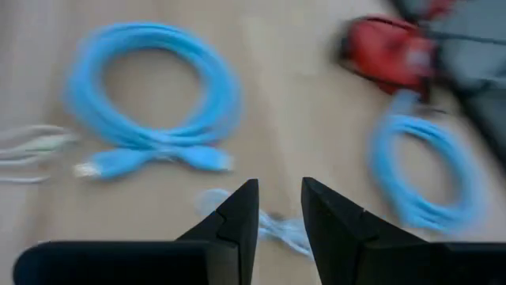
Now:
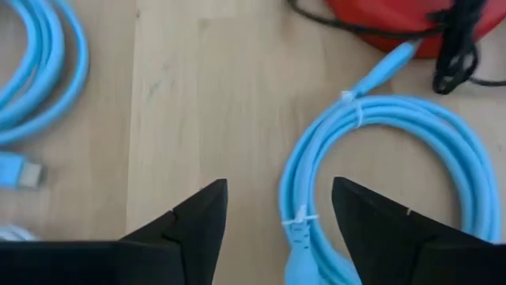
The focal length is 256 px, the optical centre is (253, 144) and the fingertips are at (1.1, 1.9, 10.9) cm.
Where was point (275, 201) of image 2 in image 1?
[369, 175]
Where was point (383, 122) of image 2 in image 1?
[410, 130]
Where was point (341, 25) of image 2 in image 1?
[371, 79]
